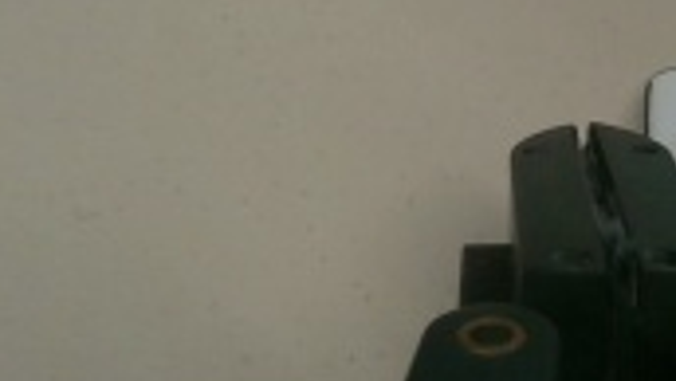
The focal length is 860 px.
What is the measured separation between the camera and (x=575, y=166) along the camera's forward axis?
0.09m

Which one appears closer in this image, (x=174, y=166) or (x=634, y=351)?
(x=634, y=351)

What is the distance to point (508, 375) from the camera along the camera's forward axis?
6.4 cm

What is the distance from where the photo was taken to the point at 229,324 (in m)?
0.13

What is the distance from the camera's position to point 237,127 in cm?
14.5

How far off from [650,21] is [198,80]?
3.00 inches

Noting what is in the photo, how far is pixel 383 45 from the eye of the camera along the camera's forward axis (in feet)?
0.47

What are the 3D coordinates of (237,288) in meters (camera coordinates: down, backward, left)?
(0.015, -0.135, 0.014)

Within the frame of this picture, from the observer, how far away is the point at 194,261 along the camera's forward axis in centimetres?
13.9

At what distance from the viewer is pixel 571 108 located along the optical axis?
0.13 m

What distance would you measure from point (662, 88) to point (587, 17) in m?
0.02

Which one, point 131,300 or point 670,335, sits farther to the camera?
point 131,300

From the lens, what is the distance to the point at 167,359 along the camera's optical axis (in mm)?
134

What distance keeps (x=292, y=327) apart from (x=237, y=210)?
2.2cm

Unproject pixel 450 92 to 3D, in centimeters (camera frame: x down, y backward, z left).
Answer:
(-1.6, -13.7, -1.8)

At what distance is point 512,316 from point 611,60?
0.07 m

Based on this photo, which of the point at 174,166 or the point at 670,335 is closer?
the point at 670,335

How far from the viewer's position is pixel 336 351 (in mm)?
128

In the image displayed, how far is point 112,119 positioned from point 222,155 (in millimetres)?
21

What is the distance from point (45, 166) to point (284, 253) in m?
0.04

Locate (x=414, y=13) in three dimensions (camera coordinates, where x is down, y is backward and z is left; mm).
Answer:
(-30, -144, -13)
